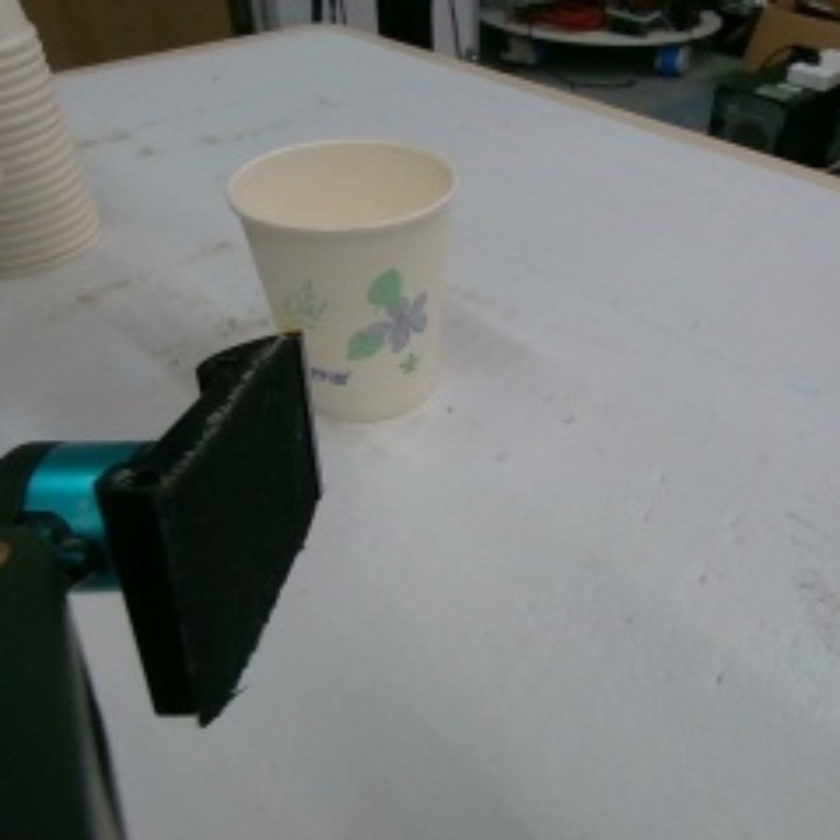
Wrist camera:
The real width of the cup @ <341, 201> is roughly 5.7 cm.
